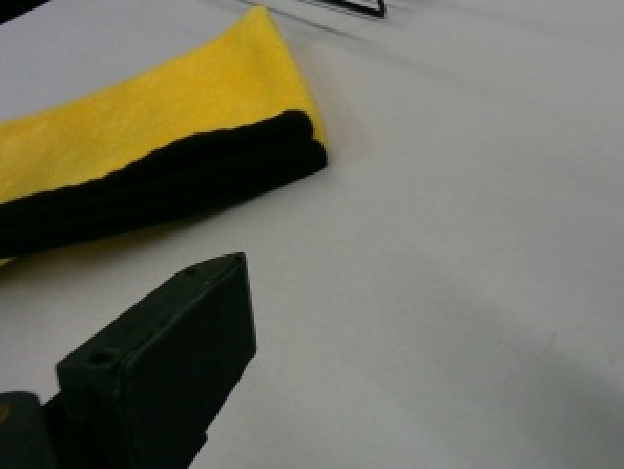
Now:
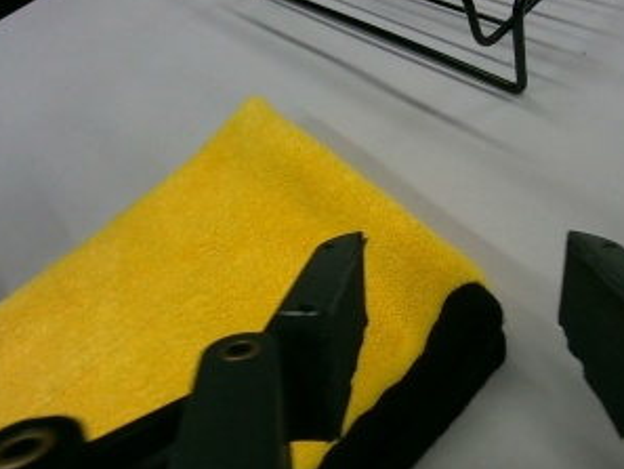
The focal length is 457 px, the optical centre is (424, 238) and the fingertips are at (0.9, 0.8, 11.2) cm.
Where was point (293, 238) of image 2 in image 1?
[243, 82]
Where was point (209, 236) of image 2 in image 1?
[205, 78]
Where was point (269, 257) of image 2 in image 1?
[227, 93]
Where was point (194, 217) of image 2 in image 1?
[202, 68]
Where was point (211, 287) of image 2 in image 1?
[193, 100]
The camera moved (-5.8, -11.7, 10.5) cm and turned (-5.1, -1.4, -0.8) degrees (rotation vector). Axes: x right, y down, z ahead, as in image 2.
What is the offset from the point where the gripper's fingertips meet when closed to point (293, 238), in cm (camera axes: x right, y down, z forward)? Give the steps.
In image 1: (243, 82)
Lens distortion: small
Corrected for the turn = (243, 82) rotated by (5.1, 1.4, 0.8) degrees = (252, 34)
Disparity in y = 34 − 238 = -204 px
Pixels from centre = 34 − 238 = -204 px
Depth = (focal length × move down − pixels from centre × move ahead) ÷ disparity = (457 × (-11.7) − (-204) × 10.5) ÷ (-204) = (-5346.9 − (-2142)) ÷ (-204) = -3204.9 ÷ (-204) = 15.7 cm
Right of the camera = (x − centre x) × depth ÷ focal length = (293 − 424) × 15.7 ÷ 457 = -4.5 cm
Down from the camera = (y − centre y) × depth ÷ focal length = (238 − 238) × 15.7 ÷ 457 = 0.0 cm
Offset = (right, down, depth) − fingertips = (-4.5, 0.0, 15.7) − (0.9, 0.8, 11.2) = (-5.4, -0.8, 4.5) cm
Would closing now pinch that exact spot? no
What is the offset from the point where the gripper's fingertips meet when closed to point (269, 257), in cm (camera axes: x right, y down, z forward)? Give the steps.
In image 1: (227, 93)
Lens distortion: small
Corrected for the turn = (227, 93) rotated by (5.1, 1.4, 0.8) degrees = (236, 46)
Disparity in y = 46 − 257 = -211 px
Pixels from centre = 46 − 238 = -192 px
Depth = (focal length × move down − pixels from centre × move ahead) ÷ disparity = (457 × (-11.7) − (-192) × 10.5) ÷ (-211) = (-5346.9 − (-2016)) ÷ (-211) = -3330.9 ÷ (-211) = 15.8 cm
Right of the camera = (x − centre x) × depth ÷ focal length = (269 − 424) × 15.8 ÷ 457 = -5.4 cm
Down from the camera = (y − centre y) × depth ÷ focal length = (257 − 238) × 15.8 ÷ 457 = 0.7 cm
Offset = (right, down, depth) − fingertips = (-5.4, 0.7, 15.8) − (0.9, 0.8, 11.2) = (-6.3, -0.1, 4.6) cm
Would closing now pinch that exact spot? no
